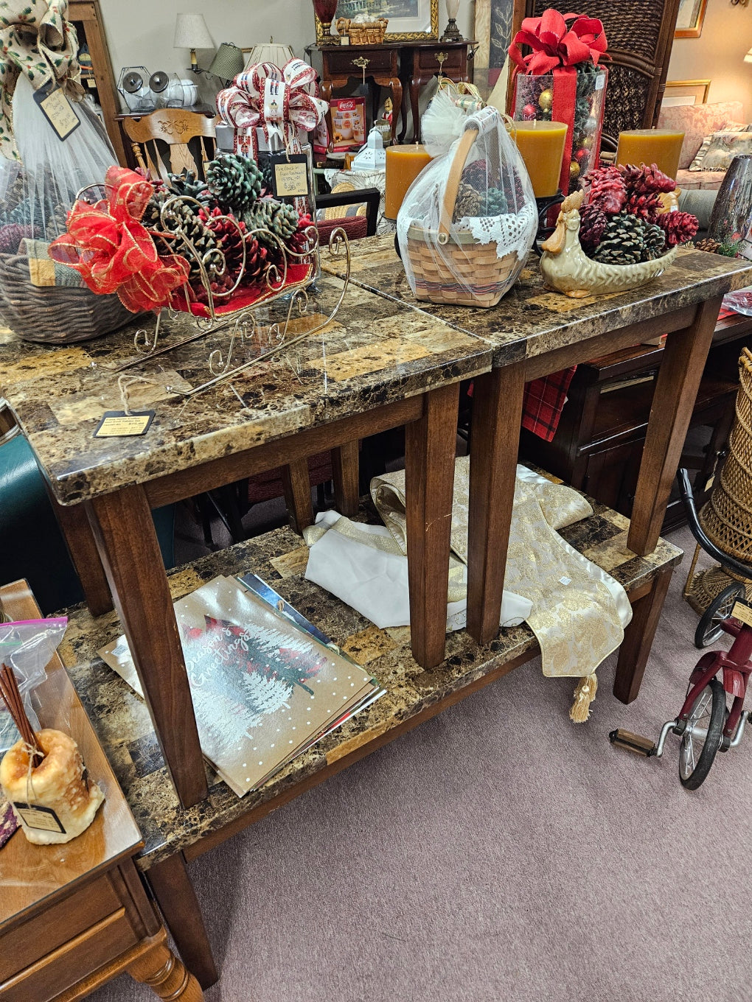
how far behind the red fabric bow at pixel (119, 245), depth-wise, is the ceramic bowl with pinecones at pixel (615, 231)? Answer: Approx. 32 centimeters
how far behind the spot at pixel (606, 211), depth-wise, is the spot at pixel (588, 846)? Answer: Approx. 42 centimeters
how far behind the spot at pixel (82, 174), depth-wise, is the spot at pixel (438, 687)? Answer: Approx. 32 centimeters
